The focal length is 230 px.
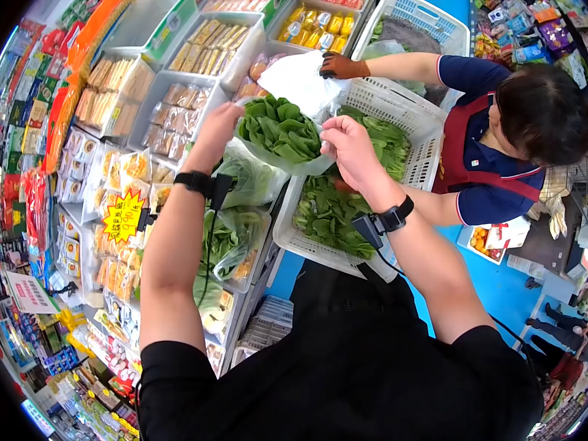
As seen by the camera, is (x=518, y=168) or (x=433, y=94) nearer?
(x=518, y=168)

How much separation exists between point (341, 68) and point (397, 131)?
1.388 feet

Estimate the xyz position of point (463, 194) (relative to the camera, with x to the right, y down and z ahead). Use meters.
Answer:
(0.437, -0.062, 0.459)

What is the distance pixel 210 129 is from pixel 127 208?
0.270m

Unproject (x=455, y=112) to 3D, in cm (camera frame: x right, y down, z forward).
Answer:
(46.8, -31.5, 47.6)

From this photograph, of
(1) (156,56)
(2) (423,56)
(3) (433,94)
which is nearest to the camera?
(2) (423,56)

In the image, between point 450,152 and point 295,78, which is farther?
point 295,78

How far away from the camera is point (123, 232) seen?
43.5cm

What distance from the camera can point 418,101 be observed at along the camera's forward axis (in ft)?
1.927

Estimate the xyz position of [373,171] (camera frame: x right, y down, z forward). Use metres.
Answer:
(0.124, -0.077, 0.332)

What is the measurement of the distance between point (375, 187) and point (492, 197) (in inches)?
13.30

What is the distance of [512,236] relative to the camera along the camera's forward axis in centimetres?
118.2

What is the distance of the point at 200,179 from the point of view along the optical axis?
37.2cm

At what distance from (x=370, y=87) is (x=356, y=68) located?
12.4cm

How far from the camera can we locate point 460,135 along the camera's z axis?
466 mm

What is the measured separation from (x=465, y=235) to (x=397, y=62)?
1.532 m

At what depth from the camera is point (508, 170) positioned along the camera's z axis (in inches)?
12.84

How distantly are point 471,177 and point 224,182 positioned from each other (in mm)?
606

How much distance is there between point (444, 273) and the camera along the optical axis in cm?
29.4

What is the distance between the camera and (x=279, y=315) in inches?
57.07

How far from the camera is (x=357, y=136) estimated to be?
33.7 centimetres

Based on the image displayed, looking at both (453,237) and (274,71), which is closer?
(274,71)

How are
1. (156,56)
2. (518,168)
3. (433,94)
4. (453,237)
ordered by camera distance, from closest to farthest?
(518,168) < (156,56) < (433,94) < (453,237)
